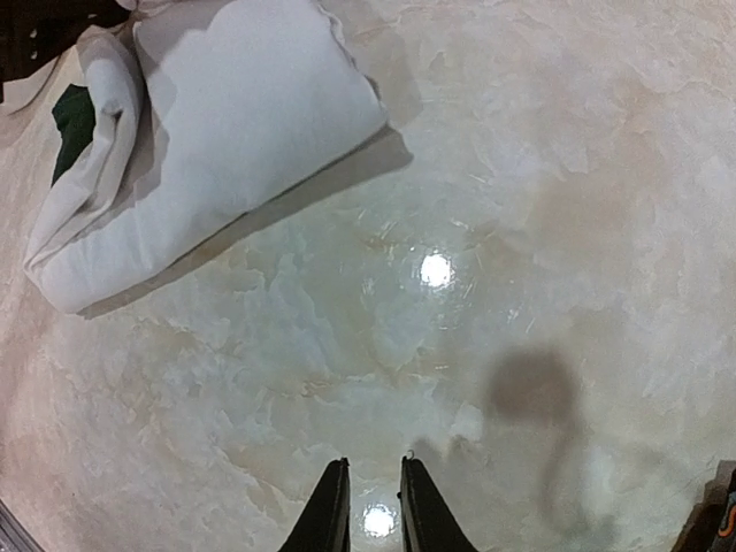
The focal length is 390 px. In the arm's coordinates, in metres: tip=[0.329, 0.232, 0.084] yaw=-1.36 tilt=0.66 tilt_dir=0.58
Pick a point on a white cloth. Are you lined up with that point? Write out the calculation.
White cloth: at (225, 143)
Spot straight below the gripper: (419, 421)
Gap right in the image ≈ -0.075 m
Gap up in the image ≈ 0.124 m
Image right, in the arm's axes = (cos(yaw), sin(yaw)) = (cos(-1.36), sin(-1.36)) = (0.209, -0.978)
Image up, in the arm's axes = (-sin(yaw), cos(yaw)) = (0.978, 0.209)
Move = gap right * image right + gap up * image up = -0.075 * (0.209, -0.978) + 0.124 * (0.978, 0.209) = (0.106, 0.099) m
Goal = tip + move = (0.329, 0.232) + (0.106, 0.099) = (0.435, 0.331) m
Distance to move = sqrt(0.106^2 + 0.099^2) = 0.145 m
Lined up (within 0.02 m)? 0.145 >= 0.02, so no
